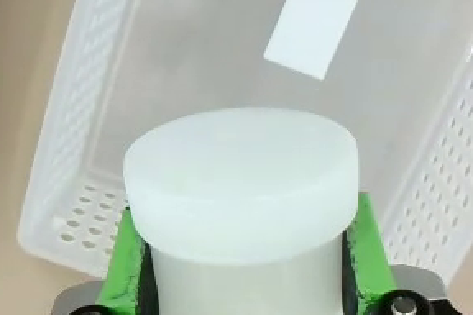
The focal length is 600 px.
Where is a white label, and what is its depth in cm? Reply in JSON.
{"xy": [311, 23], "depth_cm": 31.4}
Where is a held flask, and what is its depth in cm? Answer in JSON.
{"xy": [240, 173], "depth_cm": 12.5}
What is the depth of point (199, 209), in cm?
11.6
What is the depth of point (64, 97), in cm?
25.9
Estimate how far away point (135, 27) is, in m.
0.32
